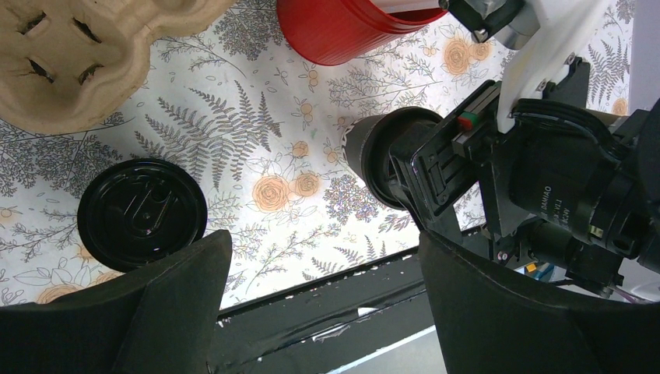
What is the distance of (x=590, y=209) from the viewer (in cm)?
14.1

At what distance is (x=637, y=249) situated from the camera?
135 mm

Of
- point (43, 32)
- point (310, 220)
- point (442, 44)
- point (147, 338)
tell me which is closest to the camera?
point (147, 338)

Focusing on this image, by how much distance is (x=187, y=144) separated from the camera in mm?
322

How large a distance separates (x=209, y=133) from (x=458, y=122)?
0.250 metres

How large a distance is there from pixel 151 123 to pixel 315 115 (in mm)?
162

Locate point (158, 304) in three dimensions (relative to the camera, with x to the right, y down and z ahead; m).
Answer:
(-0.044, 0.029, 0.085)

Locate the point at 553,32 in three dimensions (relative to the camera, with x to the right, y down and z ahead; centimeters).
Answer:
(9.0, -6.4, 13.4)

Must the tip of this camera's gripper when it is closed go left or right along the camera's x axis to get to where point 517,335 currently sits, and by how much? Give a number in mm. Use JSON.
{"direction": "right", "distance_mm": 43}

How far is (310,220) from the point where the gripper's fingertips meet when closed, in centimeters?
23.7

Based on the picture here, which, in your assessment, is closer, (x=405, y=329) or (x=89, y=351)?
(x=89, y=351)

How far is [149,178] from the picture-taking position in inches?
10.67

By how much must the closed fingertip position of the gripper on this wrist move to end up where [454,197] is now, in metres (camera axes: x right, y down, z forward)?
(0.068, -0.015, 0.029)

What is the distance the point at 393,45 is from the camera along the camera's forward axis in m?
0.388

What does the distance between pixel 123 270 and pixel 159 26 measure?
0.593ft

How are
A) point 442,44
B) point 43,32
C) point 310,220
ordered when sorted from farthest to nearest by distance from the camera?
point 442,44 > point 310,220 > point 43,32

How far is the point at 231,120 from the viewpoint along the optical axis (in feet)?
1.097

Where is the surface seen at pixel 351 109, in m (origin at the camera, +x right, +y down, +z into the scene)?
(0.022, -0.092, 0.382)

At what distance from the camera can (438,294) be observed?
12.3 cm

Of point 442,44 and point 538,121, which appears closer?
point 538,121

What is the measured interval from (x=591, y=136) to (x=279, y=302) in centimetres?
33.6

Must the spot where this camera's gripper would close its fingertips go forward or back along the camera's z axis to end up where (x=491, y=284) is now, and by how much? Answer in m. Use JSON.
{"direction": "back", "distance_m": 0.065}

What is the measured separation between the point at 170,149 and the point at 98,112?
8.8 centimetres

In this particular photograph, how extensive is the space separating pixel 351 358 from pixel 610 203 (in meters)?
0.378

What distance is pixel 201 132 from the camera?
12.82 inches

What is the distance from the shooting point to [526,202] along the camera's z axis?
0.167 m

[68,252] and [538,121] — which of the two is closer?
[538,121]
